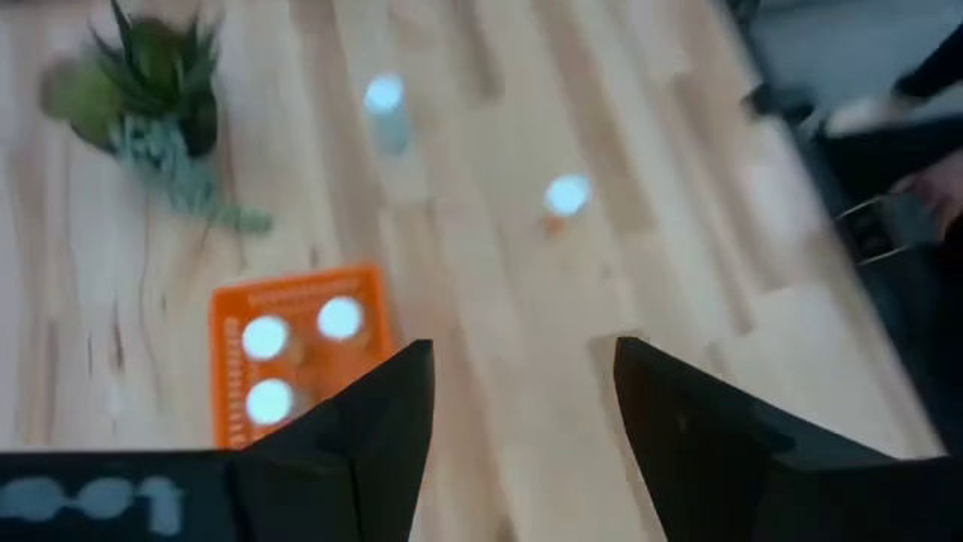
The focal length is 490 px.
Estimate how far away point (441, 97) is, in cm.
43.6
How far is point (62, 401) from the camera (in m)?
0.348
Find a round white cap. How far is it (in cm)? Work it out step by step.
Pixel: (265, 331)
Opposite edges: (243, 338), (288, 338)
Apparent span = 288 - 243 = 45 px
True span: about 2.8 cm
Distance from the camera = focal length * true span / apparent span = 490 * 2.8 / 45 = 30.5 cm
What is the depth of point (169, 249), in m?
0.385
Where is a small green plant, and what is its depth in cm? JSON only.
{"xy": [131, 91], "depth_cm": 32.7}
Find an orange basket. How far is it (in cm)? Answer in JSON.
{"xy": [289, 298], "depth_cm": 32.1}
